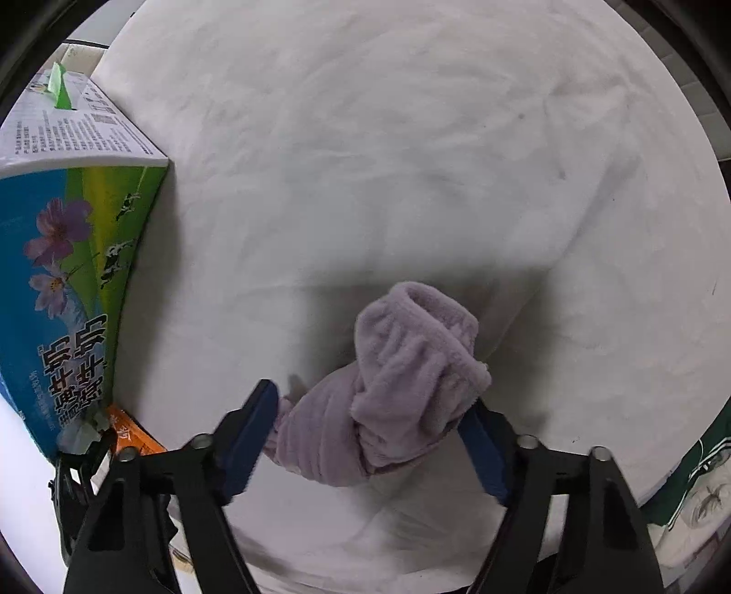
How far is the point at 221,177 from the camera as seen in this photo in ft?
0.299

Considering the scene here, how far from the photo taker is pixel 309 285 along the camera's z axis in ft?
0.319

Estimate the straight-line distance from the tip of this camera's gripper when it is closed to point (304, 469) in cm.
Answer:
4.9

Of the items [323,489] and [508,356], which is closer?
[508,356]

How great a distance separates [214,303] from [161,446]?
15.9cm

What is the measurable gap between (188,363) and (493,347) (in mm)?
139

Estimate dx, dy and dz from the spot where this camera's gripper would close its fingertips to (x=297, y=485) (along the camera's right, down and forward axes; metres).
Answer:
(-0.039, 0.062, 0.005)

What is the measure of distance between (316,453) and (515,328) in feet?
0.273

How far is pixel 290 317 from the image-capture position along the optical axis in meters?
0.102

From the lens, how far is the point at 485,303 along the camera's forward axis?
0.291ft

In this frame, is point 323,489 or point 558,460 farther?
point 323,489

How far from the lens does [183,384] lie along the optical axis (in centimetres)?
12.8

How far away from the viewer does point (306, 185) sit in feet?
0.285

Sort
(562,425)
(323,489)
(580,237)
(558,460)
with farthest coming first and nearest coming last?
(323,489) > (562,425) > (580,237) > (558,460)

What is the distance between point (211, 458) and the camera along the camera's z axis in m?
0.061

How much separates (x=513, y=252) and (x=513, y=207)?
15 mm

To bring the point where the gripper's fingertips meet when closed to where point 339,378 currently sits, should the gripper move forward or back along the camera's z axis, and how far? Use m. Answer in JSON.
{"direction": "back", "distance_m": 0.037}

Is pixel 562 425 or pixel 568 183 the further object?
pixel 562 425

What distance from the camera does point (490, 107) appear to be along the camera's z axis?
68mm

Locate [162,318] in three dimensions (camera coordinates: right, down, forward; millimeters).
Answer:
(-103, 4, 117)

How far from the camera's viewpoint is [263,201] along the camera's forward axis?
91 millimetres

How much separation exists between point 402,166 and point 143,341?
16.1cm

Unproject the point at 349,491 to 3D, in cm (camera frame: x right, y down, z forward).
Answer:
(-0.8, 9.6, 12.8)

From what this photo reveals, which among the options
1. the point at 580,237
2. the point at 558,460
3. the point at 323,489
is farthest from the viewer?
the point at 323,489

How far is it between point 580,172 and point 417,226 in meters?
0.064

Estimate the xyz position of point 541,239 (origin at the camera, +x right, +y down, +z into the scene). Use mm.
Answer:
(58, -23, 77)

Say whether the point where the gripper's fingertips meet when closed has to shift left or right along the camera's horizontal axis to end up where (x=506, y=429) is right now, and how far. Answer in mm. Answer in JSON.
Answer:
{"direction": "right", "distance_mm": 42}
